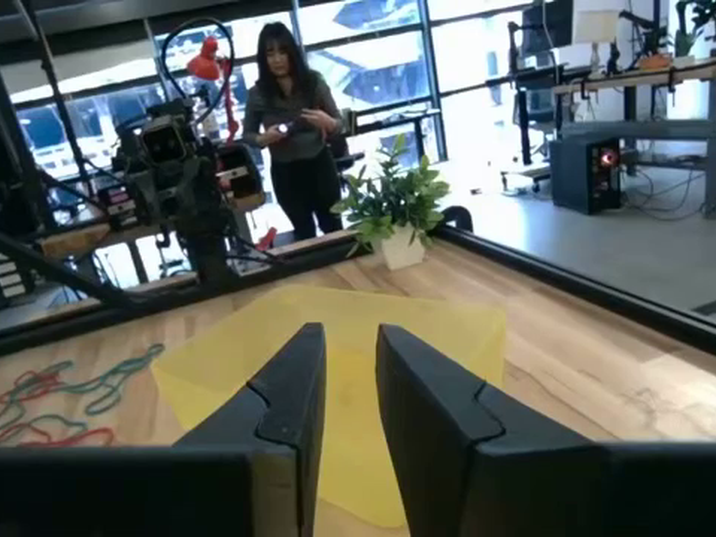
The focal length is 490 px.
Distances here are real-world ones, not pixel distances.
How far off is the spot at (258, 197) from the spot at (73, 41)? 531 cm
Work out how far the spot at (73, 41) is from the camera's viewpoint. 458 cm
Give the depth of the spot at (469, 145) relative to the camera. 530 cm
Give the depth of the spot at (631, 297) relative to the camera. 49 cm
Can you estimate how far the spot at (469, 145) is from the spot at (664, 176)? 203 cm
